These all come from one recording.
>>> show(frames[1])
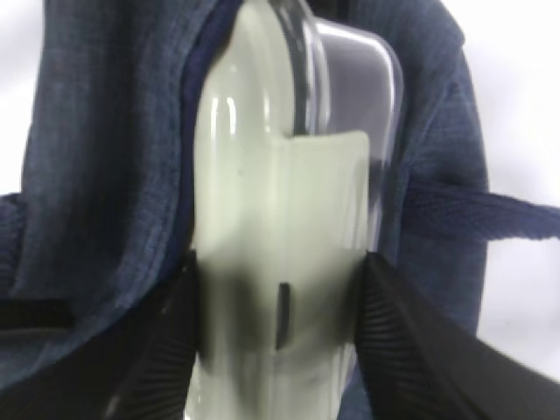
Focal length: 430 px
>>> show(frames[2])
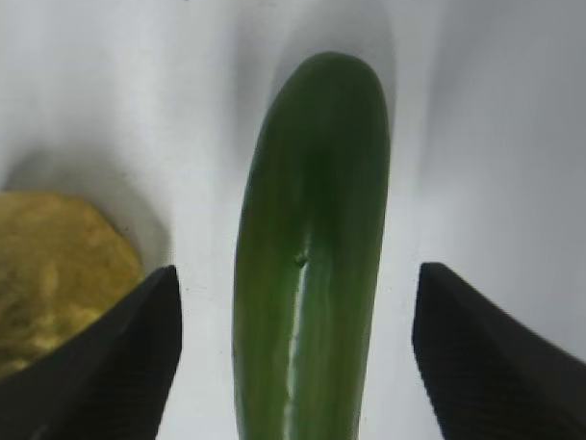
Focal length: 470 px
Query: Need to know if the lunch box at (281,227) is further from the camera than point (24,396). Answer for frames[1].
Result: Yes.
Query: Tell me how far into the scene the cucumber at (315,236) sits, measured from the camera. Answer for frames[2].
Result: Approx. 134 mm.
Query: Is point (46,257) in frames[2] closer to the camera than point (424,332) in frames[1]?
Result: No.
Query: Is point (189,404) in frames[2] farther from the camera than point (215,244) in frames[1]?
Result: Yes.
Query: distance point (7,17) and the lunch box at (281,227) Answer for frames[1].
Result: Approx. 344 mm.
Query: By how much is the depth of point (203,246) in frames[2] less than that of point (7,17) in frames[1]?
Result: 141 mm.
